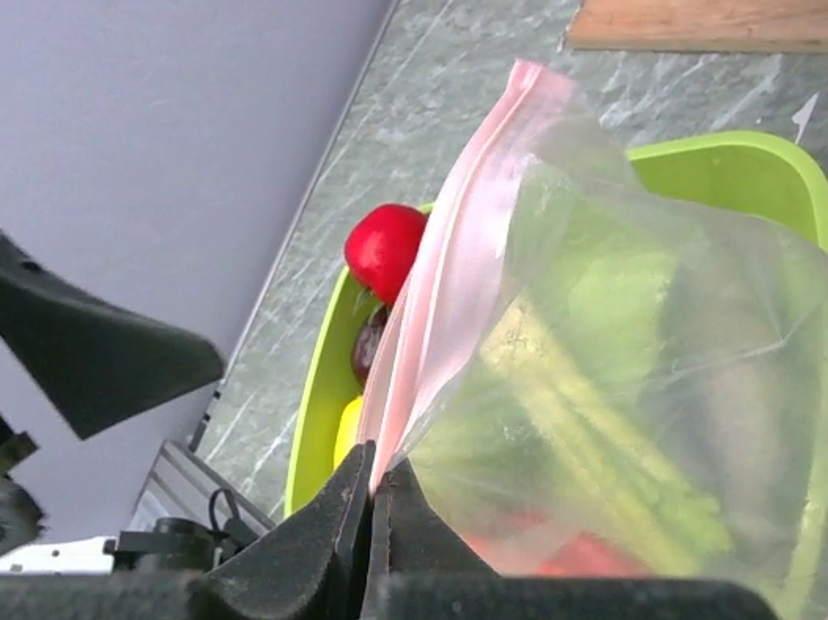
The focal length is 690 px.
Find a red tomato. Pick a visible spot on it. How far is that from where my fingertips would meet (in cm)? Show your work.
Where the fingertips would meet: at (377, 460), depth ≈ 14.9 cm
Red tomato: at (384, 236), depth ≈ 46.1 cm
Forward = object depth - fingertip depth = 46.1 - 14.9 = 31.2 cm
Right of the fingertips ≈ -0.7 cm
Down from the fingertips ≈ -11.2 cm
Total distance = √(forward² + right² + down²) = √(31.2² + (-0.7)² + (-11.2)²) = 33.2 cm
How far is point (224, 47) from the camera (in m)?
0.741
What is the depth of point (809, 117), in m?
0.411
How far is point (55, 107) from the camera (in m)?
0.654
